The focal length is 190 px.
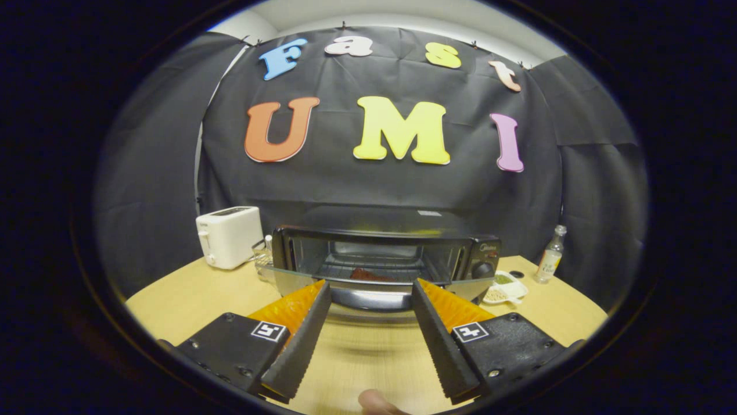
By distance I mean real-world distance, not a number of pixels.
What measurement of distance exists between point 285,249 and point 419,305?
0.20 metres

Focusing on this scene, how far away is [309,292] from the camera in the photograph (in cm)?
12.1

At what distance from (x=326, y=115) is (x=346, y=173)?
0.890 feet

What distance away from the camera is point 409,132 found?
61.5cm

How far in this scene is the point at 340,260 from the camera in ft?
1.46

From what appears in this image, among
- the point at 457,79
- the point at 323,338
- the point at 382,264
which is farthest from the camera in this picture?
the point at 457,79

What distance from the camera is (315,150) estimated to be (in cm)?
61.6

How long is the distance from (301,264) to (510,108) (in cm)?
104.7

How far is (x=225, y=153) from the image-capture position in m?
0.59

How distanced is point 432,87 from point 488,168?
453 millimetres

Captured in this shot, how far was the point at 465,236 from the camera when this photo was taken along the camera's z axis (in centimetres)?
23.5

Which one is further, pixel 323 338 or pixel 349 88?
pixel 349 88

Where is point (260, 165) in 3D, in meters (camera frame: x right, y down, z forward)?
(-0.414, -0.183, 0.612)

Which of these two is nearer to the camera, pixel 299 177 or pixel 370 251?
pixel 370 251

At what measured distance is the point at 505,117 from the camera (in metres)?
0.56

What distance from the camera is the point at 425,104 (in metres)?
0.60

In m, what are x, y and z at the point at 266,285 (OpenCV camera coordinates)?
(-0.252, 0.217, 0.367)

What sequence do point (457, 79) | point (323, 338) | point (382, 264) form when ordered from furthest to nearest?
point (457, 79) > point (382, 264) > point (323, 338)

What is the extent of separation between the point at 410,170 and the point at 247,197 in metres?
0.63

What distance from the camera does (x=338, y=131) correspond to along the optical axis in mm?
613

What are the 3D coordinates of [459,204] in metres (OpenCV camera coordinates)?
(0.327, -0.014, 0.622)

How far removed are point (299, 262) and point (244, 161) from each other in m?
0.59

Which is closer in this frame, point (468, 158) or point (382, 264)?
point (382, 264)
